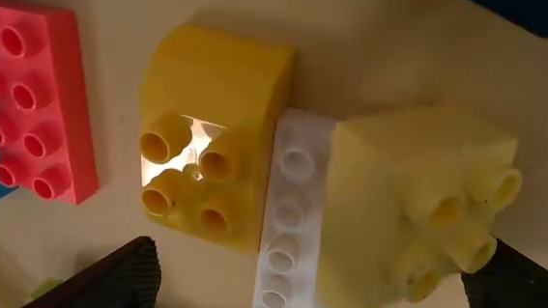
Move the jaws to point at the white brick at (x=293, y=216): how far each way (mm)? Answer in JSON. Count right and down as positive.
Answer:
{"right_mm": -5, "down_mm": -6}
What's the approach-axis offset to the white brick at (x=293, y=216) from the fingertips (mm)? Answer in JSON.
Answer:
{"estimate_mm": 8}
